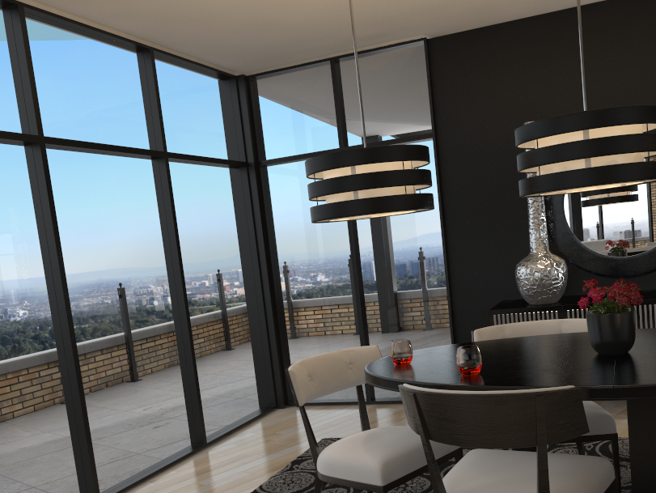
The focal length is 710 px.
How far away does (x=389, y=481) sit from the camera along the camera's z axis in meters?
2.77

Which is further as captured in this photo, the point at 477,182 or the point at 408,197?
the point at 477,182

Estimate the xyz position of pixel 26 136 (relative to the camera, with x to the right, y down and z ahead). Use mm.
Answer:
(-1557, -560, 3808)

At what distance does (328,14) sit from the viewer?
4.68 m

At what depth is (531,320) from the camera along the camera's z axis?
15.3 ft

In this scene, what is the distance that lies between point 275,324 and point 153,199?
5.36 feet

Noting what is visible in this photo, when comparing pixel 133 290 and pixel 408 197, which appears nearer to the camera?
pixel 408 197

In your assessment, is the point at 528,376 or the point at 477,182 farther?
the point at 477,182

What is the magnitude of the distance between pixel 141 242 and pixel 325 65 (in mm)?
2132

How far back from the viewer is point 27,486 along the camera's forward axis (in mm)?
3542

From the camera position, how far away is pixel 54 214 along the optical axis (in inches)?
154

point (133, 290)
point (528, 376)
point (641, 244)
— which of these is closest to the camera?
point (528, 376)

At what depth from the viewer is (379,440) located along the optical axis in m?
3.04

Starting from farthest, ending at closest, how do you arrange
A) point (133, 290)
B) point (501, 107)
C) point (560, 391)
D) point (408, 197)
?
point (501, 107)
point (133, 290)
point (408, 197)
point (560, 391)

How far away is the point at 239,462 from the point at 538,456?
2.71 m

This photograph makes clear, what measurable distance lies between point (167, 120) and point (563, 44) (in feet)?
9.11

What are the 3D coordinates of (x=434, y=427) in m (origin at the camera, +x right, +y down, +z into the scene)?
(0.36, 0.60, 2.33)

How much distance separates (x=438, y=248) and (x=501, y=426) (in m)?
3.36

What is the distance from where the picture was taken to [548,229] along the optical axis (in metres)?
5.16

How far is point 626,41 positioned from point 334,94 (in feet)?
6.87

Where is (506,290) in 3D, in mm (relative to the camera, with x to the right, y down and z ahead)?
(1333, 325, 5305)

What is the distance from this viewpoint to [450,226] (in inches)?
215

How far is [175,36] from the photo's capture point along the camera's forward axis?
15.7 feet
